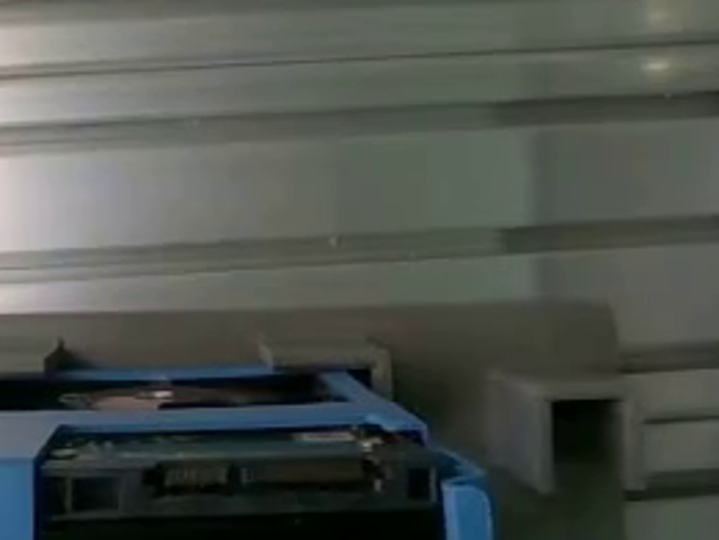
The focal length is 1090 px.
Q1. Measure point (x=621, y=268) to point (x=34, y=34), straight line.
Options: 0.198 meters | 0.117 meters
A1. 0.198 meters

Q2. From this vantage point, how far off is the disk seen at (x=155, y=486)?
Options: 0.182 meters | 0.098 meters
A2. 0.182 meters

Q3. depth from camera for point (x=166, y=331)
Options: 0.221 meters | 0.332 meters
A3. 0.332 meters

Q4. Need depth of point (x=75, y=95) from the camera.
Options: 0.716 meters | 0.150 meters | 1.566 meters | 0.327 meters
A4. 0.327 meters

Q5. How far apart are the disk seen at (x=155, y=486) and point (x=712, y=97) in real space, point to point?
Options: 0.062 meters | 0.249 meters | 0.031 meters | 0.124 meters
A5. 0.249 meters

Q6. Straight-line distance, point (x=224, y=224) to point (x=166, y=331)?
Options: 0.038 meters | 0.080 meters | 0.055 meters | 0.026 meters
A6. 0.038 meters

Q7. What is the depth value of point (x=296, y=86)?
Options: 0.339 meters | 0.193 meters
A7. 0.339 meters

